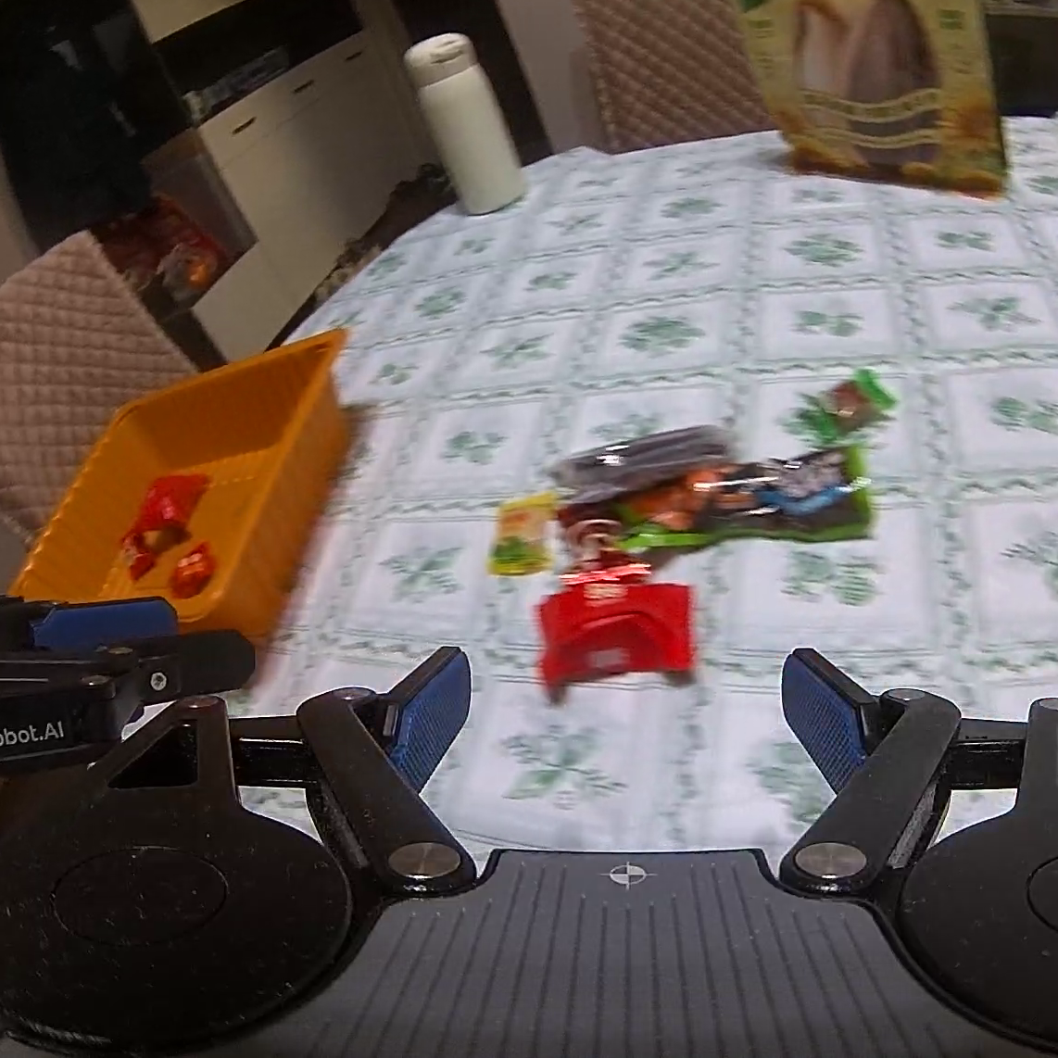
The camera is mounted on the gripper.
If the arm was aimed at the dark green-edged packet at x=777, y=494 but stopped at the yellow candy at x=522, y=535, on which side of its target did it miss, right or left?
Left
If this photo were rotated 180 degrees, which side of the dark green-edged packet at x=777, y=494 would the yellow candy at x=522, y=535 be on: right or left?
Right
